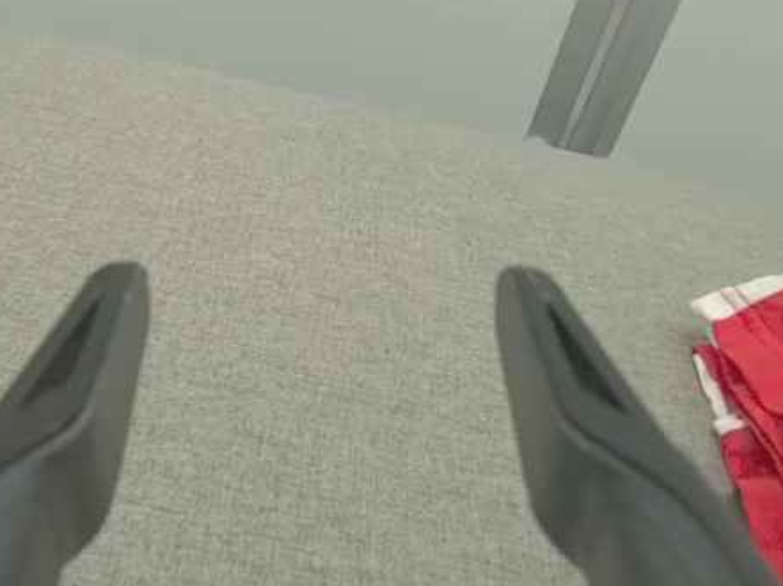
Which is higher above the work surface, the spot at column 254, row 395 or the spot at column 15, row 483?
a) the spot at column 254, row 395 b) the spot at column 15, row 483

b

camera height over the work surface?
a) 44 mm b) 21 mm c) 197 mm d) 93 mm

c

